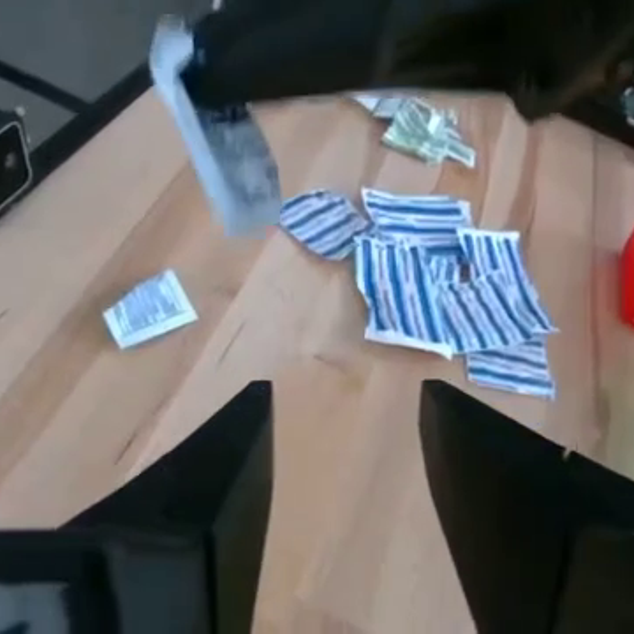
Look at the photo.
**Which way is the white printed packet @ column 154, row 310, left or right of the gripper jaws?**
Left for the white printed packet @ column 154, row 310.

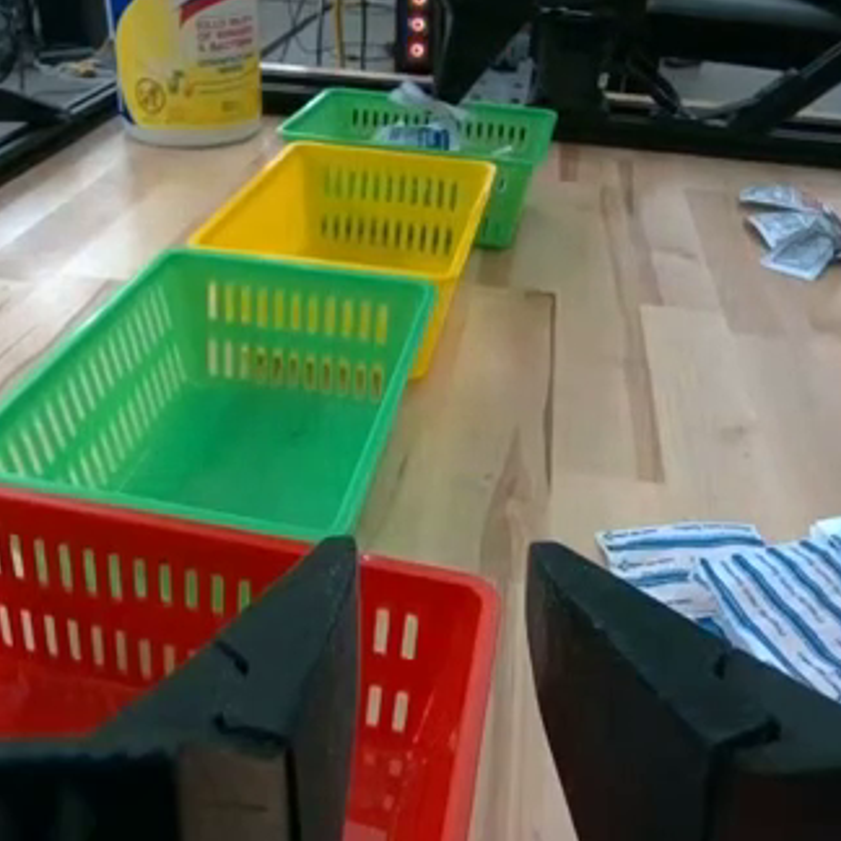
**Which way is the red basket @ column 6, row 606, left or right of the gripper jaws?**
Left for the red basket @ column 6, row 606.

